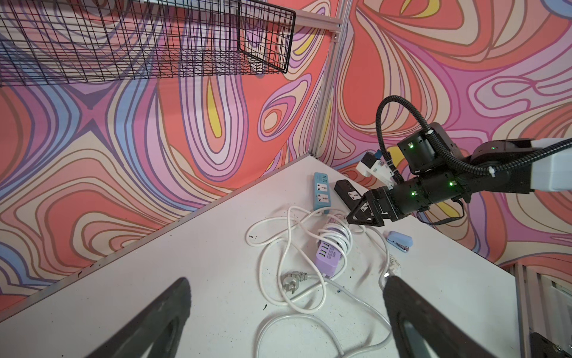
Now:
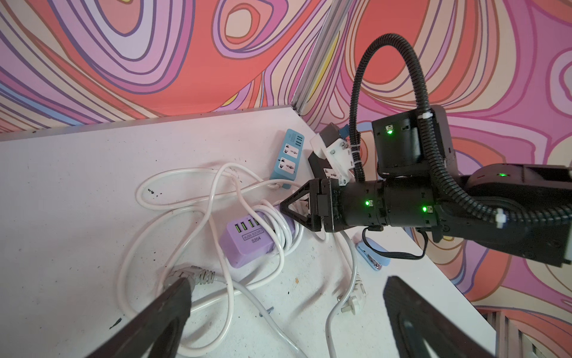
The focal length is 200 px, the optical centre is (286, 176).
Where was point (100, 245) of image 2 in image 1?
[240, 271]
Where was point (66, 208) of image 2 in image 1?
[216, 255]
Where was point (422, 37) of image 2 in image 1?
[386, 92]
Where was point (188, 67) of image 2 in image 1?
[246, 155]
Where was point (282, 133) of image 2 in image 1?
[311, 176]
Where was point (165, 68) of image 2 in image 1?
[235, 161]
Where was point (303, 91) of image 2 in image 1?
[315, 141]
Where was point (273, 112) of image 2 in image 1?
[300, 163]
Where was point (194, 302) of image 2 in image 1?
[299, 291]
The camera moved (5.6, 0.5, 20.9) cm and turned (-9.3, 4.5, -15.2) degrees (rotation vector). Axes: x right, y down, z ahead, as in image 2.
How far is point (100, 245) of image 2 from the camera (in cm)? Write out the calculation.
In image 1: (240, 271)
Lens distortion: small, but non-square pixels can throw off triangulation
Estimated depth ≈ 24.9 cm
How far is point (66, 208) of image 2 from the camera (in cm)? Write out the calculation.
In image 1: (216, 255)
Lens distortion: small
Corrected for the turn = (216, 255) rotated by (9.3, -4.5, 15.2) degrees = (187, 199)
Disparity in x = 187 - 66 = 121 px
Pixels from centre = 187 - 286 = -99 px
Depth = (focal length · move right - pixels from centre · move ahead) / disparity = (200 · 5.6 - (-99) · 20.9) / 121 = (1120 - (-2069.1)) / 121 = 3189.1 / 121 = 26.4 cm
